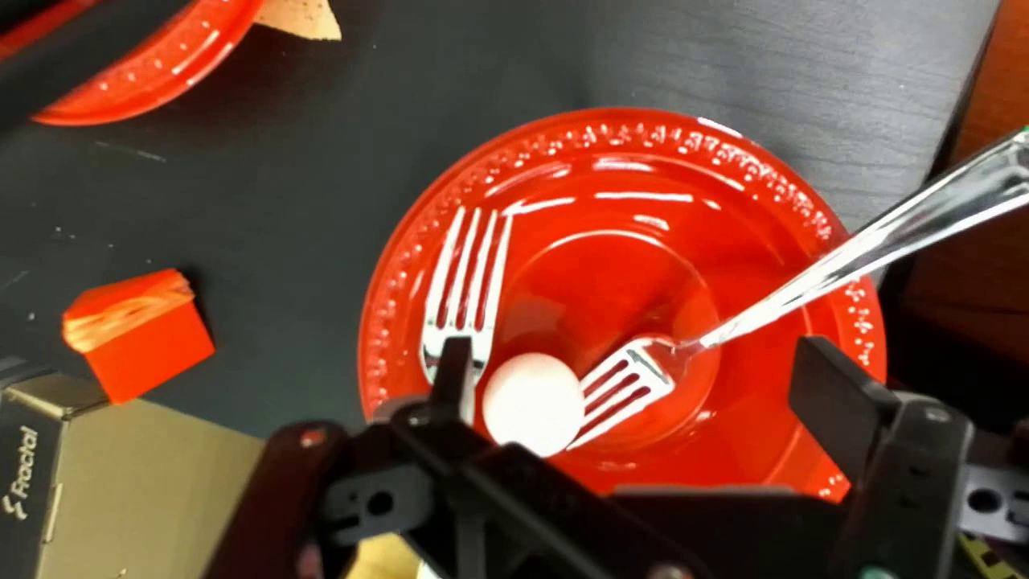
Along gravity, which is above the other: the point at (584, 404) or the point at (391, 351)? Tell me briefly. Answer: Of the point at (584, 404) and the point at (391, 351), the point at (391, 351) is higher.
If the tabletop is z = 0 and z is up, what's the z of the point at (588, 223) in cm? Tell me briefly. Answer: Measured up from the tabletop, the point at (588, 223) is at 1.6 cm.
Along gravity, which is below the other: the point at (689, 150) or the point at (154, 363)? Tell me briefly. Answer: The one that's lower is the point at (154, 363).
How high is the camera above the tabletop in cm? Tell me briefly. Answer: The camera is 24.3 cm above the tabletop.
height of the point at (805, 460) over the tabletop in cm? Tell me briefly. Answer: The point at (805, 460) is 4.0 cm above the tabletop.
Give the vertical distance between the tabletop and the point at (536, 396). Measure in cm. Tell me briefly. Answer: The point at (536, 396) is 2.7 cm above the tabletop.
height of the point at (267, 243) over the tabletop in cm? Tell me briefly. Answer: Measured up from the tabletop, the point at (267, 243) is at 0.0 cm.
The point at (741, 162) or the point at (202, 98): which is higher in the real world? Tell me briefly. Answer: The one that's higher is the point at (741, 162).
